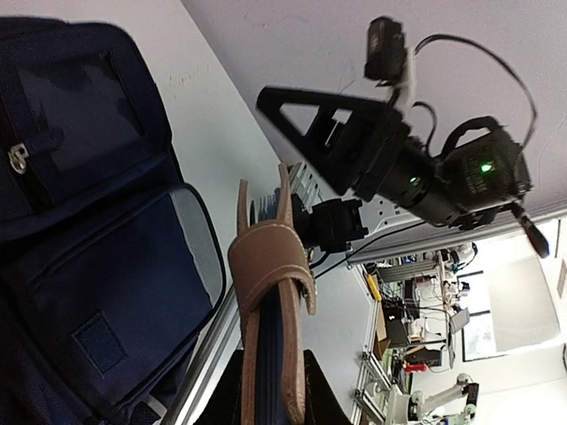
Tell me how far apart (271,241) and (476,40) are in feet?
1.85

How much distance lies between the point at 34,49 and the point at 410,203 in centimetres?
31.5

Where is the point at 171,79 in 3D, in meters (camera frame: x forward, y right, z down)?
(0.432, -0.166, -0.203)

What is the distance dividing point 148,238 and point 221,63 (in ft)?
1.66

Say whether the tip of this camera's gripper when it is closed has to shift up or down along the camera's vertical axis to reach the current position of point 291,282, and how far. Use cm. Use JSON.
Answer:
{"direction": "up", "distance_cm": 3.1}

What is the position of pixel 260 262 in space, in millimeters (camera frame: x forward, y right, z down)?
(88, -5, 16)

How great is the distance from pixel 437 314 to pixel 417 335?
1.020 feet

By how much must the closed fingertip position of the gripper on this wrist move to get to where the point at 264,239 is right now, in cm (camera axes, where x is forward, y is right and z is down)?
(0.1, -0.4, -4.2)

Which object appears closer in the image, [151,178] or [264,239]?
[264,239]

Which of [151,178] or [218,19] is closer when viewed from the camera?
[151,178]

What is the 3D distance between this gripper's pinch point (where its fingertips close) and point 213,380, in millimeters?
323

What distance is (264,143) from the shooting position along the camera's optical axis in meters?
0.62

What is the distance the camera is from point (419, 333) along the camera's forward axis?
104.15 inches

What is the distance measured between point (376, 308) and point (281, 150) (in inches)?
25.36

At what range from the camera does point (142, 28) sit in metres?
0.39

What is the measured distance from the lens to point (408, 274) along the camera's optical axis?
2.92 meters

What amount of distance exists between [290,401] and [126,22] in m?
0.51

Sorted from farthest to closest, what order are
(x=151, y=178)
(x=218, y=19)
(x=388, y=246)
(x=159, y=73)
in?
(x=388, y=246), (x=218, y=19), (x=159, y=73), (x=151, y=178)

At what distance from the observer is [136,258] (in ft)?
0.61

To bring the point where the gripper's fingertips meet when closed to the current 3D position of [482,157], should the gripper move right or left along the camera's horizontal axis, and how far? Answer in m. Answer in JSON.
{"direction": "right", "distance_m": 0.151}

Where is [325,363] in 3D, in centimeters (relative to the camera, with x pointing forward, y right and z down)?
(59.4, 10.9, 34.2)

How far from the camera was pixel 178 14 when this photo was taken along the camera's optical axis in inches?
18.75

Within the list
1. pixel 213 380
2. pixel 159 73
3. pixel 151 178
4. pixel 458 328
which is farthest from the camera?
pixel 458 328

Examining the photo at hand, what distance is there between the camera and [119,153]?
19.1 cm

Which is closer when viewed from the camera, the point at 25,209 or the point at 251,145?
the point at 25,209

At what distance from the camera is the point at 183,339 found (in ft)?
0.72

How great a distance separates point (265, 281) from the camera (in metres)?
0.08
